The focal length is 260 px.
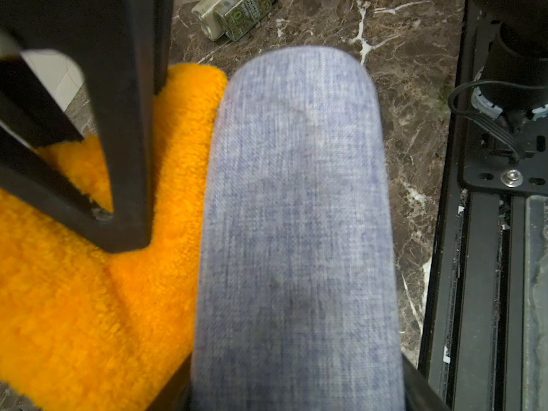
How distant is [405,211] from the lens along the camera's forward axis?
0.235 m

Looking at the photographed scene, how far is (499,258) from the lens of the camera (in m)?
0.193

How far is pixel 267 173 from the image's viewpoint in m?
0.078

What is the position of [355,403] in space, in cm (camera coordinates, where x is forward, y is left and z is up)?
(6.0, -2.0, -4.5)

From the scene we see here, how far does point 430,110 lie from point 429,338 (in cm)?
21.3

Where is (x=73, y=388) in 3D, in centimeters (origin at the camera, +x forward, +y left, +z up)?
(8.0, 5.9, -5.1)

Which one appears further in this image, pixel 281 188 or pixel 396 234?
pixel 396 234

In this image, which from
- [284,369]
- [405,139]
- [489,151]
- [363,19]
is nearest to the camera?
[284,369]

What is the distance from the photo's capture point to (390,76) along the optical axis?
30.3 centimetres

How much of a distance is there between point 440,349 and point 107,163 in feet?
0.773

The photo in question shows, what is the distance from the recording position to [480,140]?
0.222 metres

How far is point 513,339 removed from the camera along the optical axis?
16.9 cm

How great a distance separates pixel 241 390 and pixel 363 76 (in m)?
0.097

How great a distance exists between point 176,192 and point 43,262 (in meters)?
0.041

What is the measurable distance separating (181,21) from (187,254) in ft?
1.976

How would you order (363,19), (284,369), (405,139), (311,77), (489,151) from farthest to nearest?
(363,19)
(405,139)
(489,151)
(311,77)
(284,369)

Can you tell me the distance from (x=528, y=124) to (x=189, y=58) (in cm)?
49.6

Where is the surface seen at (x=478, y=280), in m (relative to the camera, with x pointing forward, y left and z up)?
(0.191, -0.164, -0.056)

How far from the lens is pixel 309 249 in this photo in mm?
69

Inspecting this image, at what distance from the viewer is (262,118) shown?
0.084 m

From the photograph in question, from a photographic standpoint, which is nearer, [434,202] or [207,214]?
[207,214]

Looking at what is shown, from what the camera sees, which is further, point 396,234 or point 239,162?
point 396,234

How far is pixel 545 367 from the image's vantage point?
15.5 centimetres
